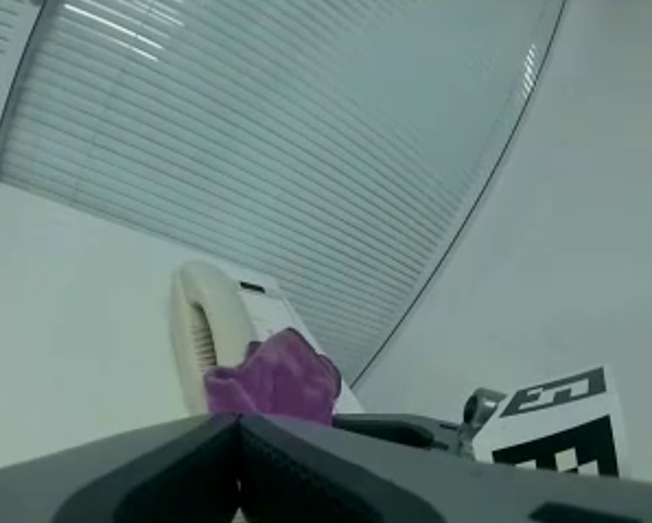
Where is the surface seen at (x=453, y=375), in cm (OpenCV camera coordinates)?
(34.9, 29.9, 87.7)

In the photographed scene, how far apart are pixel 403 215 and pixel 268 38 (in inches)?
20.65

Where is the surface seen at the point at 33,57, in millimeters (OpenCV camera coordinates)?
(-457, -346, 350)

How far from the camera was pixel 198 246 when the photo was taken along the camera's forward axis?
0.643m

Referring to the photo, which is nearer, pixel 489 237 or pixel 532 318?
pixel 532 318

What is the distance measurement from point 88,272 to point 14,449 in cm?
25.6

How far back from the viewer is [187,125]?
532mm

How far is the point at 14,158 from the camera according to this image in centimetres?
39.8

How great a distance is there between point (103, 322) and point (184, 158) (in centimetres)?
37.7

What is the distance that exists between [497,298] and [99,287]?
0.890m

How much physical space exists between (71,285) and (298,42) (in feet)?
1.871

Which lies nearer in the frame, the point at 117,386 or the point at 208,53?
the point at 117,386

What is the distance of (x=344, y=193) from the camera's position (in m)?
0.748

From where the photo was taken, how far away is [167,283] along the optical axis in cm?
43.1

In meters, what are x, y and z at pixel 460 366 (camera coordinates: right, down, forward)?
(0.363, 0.274, 0.872)

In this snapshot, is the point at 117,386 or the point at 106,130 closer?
the point at 117,386

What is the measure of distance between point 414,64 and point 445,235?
1.525 ft

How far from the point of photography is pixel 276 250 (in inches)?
28.88

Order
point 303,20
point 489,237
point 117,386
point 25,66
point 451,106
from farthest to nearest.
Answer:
1. point 489,237
2. point 451,106
3. point 303,20
4. point 25,66
5. point 117,386

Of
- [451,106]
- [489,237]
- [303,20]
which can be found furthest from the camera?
[489,237]

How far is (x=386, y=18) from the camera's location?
0.615m

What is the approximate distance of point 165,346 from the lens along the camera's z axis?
31.2cm

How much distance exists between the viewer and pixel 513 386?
0.775 metres
